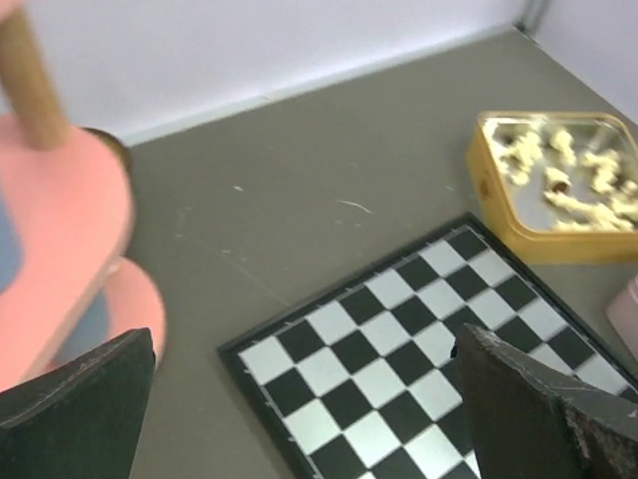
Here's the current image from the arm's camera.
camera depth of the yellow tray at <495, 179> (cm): 58.4
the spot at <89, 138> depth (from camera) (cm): 36.0
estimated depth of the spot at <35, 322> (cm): 27.5
